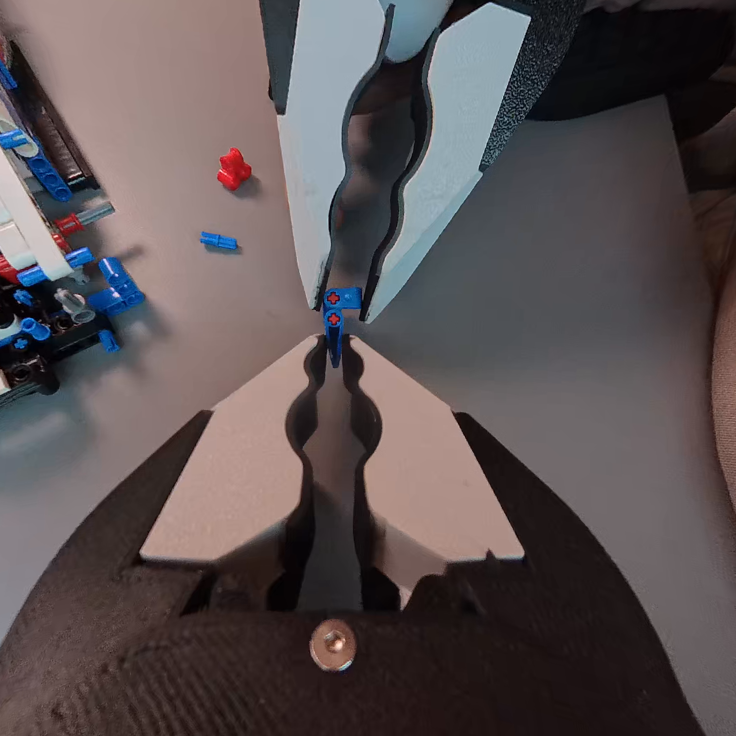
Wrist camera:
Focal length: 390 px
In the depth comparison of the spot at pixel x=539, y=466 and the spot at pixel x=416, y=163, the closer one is the spot at pixel x=416, y=163.
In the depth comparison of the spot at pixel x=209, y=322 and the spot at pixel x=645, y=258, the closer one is the spot at pixel x=209, y=322.
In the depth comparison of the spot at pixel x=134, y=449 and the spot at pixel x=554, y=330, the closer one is the spot at pixel x=134, y=449.
